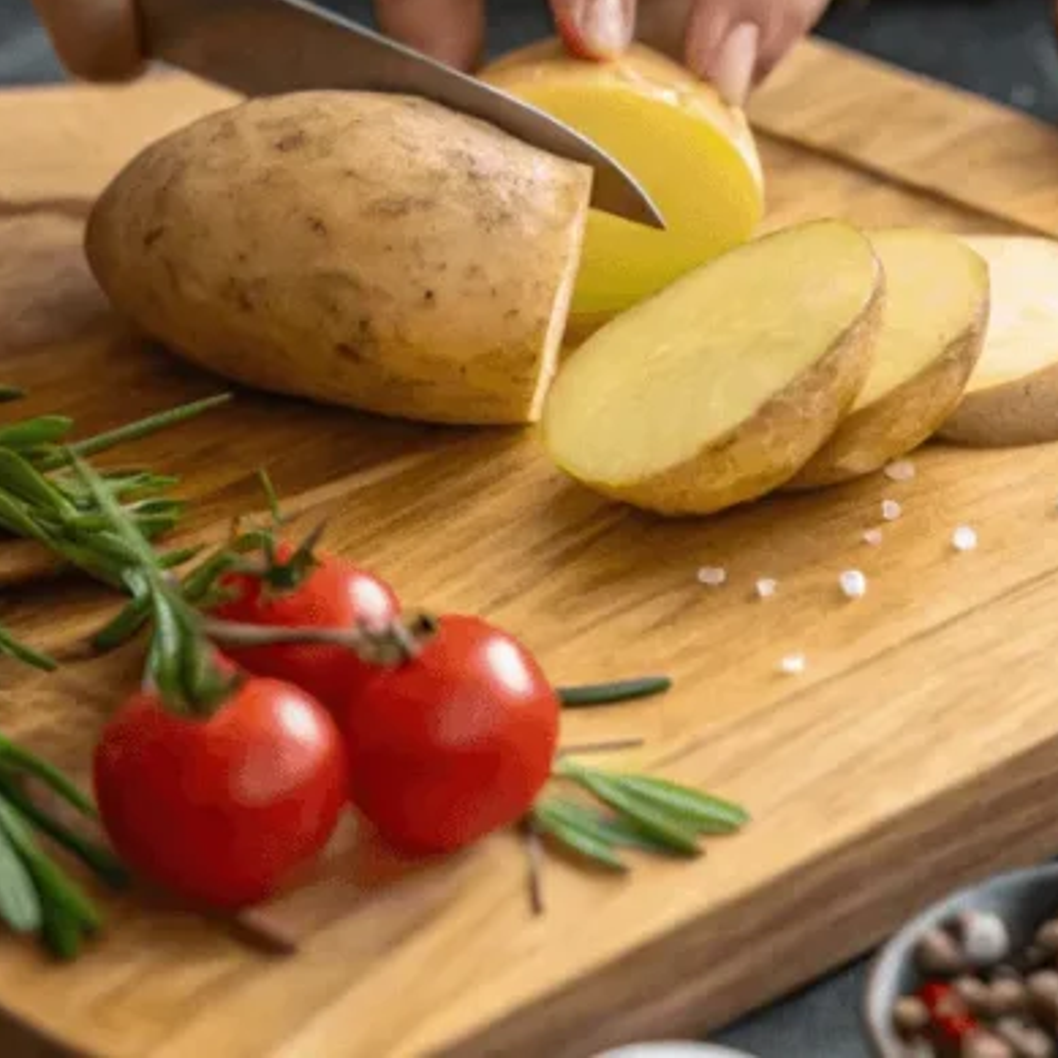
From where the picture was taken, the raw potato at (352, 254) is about 838 mm away.
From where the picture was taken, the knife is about 889 mm away.
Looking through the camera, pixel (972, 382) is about 839 mm away.
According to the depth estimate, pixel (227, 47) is 903 mm from the camera.
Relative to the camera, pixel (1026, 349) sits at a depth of 846 mm.
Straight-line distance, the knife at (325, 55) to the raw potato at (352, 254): 62 mm.
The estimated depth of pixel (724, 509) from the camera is 825 mm.
